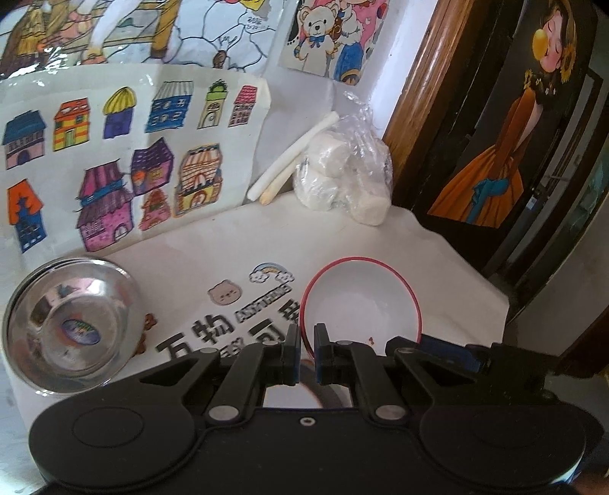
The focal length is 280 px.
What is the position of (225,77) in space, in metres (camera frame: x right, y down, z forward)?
(-0.101, -0.230, 0.288)

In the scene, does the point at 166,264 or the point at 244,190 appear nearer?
the point at 166,264

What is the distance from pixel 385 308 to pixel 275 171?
1.182ft

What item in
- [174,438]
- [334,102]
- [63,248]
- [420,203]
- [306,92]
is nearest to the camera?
[174,438]

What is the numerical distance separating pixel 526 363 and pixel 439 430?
153 millimetres

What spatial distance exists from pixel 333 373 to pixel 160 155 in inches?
12.45

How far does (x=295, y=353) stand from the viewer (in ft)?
0.349

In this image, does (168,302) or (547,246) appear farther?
(547,246)

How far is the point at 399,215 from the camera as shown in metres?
0.628

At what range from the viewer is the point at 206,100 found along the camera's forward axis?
29.2 centimetres

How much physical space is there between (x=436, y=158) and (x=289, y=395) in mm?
815

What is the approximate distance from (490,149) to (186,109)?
3.272ft

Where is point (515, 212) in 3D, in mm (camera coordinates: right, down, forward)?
(1075, -259, 1168)

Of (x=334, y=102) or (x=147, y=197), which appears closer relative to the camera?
(x=147, y=197)

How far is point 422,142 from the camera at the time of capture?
0.646m

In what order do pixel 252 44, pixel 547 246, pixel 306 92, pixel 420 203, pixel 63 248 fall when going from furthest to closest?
pixel 547 246 → pixel 420 203 → pixel 306 92 → pixel 252 44 → pixel 63 248

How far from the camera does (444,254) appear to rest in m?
0.574

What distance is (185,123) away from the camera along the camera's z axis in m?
0.292

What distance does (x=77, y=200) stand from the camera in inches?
8.98

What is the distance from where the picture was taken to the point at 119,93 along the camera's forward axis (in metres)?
0.197

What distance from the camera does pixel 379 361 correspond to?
0.089m

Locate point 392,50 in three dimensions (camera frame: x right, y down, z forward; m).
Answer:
(0.202, -0.502, 0.511)

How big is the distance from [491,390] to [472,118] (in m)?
0.934
